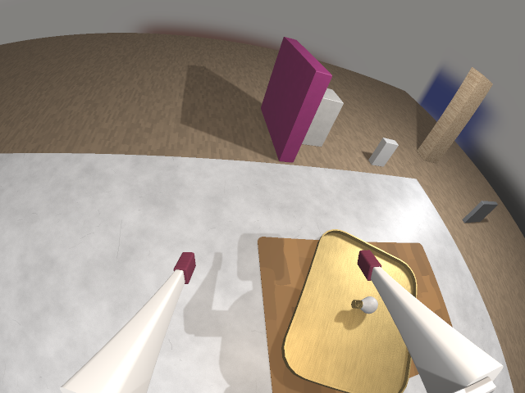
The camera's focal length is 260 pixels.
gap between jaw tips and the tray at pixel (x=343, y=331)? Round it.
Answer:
~28 cm
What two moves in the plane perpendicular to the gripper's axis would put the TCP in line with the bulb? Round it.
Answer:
right: 15 cm, down: 19 cm
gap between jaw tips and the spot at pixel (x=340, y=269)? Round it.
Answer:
~31 cm
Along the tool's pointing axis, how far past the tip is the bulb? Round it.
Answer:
~16 cm
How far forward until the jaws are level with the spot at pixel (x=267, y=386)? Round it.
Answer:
~6 cm
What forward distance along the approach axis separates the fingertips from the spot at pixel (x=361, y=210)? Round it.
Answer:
~38 cm
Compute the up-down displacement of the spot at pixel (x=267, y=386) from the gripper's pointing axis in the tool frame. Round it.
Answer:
down: 23 cm
